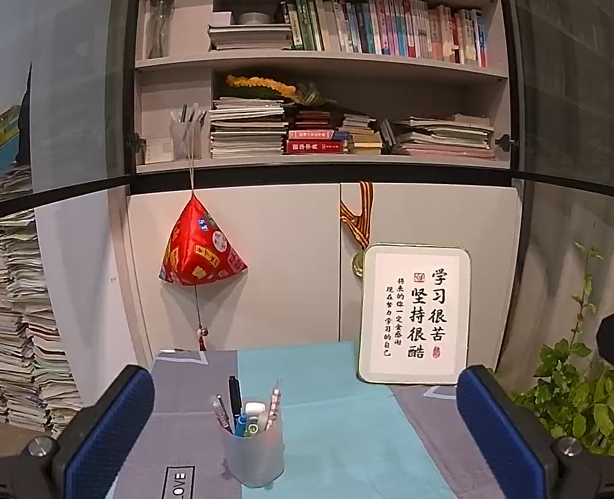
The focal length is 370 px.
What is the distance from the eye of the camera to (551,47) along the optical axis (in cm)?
69.7

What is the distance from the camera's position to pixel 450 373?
1.854 feet

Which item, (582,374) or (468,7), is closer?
(582,374)

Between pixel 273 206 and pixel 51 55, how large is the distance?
686mm

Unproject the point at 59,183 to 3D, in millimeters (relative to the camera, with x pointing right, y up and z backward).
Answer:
(-582, 162, -702)

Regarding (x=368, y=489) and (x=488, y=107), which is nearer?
(x=368, y=489)

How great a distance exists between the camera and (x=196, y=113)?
2.735ft

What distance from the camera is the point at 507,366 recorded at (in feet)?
3.510

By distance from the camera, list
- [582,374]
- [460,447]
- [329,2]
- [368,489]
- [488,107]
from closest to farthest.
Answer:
[368,489]
[460,447]
[582,374]
[329,2]
[488,107]

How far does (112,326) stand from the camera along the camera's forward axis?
0.812 m

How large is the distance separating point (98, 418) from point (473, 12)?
4.211ft

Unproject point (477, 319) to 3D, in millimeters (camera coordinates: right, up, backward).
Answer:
(511, -205, -989)

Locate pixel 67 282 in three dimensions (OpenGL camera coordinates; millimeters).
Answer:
(-604, -76, -769)

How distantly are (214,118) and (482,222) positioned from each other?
757 millimetres

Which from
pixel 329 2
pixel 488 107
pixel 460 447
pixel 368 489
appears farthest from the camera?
pixel 488 107

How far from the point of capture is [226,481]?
0.379 metres

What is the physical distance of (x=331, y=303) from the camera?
922 mm

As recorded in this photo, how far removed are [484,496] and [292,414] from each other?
0.306 m

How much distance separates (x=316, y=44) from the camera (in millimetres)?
896

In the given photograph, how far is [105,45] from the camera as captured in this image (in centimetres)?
63.5

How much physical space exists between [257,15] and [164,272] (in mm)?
757

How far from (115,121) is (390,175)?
2.234ft

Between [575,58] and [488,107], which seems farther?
[488,107]
